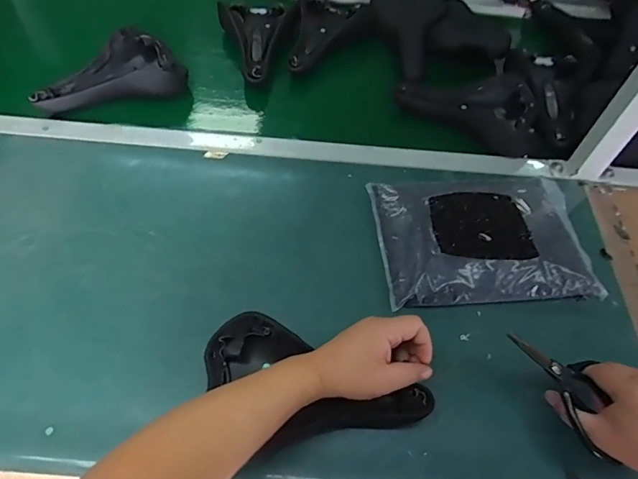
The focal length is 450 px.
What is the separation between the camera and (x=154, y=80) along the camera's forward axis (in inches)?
32.09

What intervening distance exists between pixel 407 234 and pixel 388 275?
70 millimetres

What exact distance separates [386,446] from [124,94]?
72.9 cm

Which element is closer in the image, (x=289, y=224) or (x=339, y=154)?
(x=289, y=224)

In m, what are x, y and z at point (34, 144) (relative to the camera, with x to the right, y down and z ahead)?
(-0.500, -0.167, 0.796)

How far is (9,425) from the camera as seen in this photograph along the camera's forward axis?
507mm

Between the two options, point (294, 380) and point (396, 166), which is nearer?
point (294, 380)

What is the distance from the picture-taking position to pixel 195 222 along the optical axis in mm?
673

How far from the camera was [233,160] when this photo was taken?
77.0 centimetres

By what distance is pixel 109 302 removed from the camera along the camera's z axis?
59.6 centimetres

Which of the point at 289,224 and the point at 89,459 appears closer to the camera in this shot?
the point at 89,459

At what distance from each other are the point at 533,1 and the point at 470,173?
1.871 ft

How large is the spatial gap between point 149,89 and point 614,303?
822 millimetres

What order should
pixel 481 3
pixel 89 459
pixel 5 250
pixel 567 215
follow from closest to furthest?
pixel 89 459
pixel 5 250
pixel 567 215
pixel 481 3

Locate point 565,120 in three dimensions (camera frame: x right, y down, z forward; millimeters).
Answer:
(439, -212, 808)

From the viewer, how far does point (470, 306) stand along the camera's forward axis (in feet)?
2.017

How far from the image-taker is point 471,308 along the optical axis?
614 mm

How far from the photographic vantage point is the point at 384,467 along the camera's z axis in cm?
51.0

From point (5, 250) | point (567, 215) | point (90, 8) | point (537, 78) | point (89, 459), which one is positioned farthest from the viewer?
point (90, 8)

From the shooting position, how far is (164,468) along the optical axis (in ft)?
1.182

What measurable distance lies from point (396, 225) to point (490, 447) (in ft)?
1.017

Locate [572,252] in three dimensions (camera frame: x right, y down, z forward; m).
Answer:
(0.357, 0.019, 0.640)

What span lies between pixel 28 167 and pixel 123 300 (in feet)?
1.323
